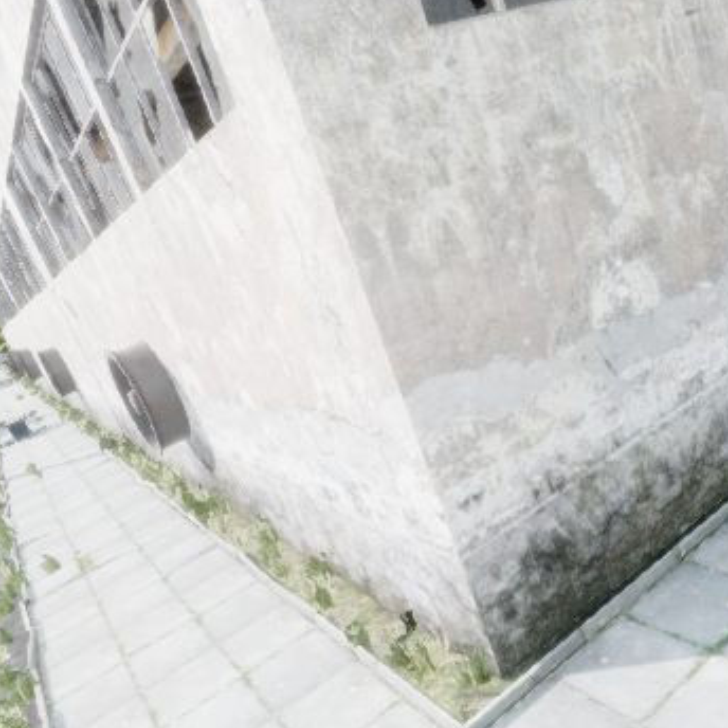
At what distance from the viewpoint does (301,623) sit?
817 centimetres

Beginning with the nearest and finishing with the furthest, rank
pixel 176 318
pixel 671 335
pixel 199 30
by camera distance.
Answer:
1. pixel 671 335
2. pixel 176 318
3. pixel 199 30

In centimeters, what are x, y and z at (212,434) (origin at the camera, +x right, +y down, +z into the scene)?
(-250, 126, 1160)

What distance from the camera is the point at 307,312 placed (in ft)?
20.4

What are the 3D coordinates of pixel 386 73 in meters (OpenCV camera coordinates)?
(0.19, -2.12, 5.25)

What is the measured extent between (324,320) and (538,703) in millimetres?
3801

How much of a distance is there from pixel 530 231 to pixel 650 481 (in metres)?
2.96

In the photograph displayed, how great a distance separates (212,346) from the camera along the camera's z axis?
30.5 feet

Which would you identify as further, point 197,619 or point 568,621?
point 197,619

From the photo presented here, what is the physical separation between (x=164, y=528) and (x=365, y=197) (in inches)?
400

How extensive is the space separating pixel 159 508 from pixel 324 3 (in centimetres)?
1193

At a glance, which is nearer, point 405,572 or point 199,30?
point 405,572

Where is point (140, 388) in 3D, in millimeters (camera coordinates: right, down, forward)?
(-3855, 500, 12255)

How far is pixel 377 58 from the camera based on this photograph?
5.22m

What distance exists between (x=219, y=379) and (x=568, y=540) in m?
5.50

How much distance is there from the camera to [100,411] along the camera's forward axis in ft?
82.8

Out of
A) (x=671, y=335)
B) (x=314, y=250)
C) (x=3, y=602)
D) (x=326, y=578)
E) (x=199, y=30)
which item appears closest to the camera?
(x=314, y=250)

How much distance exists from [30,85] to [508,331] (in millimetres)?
10198

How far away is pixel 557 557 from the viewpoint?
243 inches

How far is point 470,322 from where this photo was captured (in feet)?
18.5

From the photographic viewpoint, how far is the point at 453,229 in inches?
219

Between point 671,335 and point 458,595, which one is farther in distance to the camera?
point 671,335

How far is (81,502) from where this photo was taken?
57.5 ft
